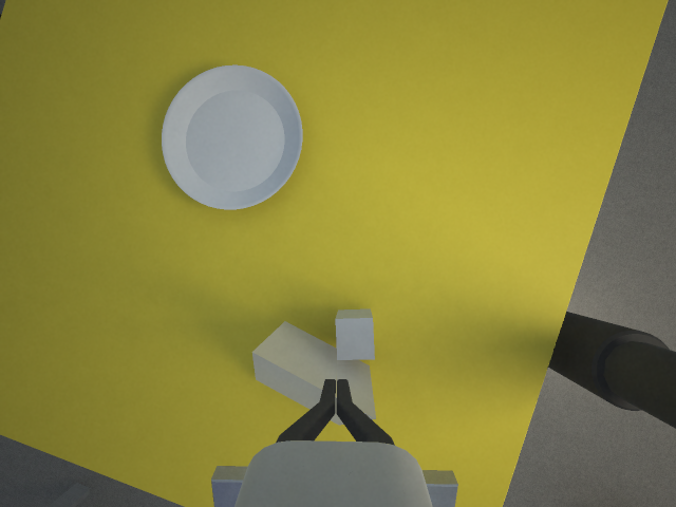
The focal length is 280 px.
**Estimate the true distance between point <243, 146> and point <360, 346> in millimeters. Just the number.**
284

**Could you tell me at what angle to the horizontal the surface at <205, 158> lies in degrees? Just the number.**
0

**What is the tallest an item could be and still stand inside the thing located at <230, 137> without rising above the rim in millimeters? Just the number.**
11

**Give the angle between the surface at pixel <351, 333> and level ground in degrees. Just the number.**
0

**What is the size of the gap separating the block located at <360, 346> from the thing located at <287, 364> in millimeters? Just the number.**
5

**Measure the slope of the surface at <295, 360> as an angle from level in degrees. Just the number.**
90

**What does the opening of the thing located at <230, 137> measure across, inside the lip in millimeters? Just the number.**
176

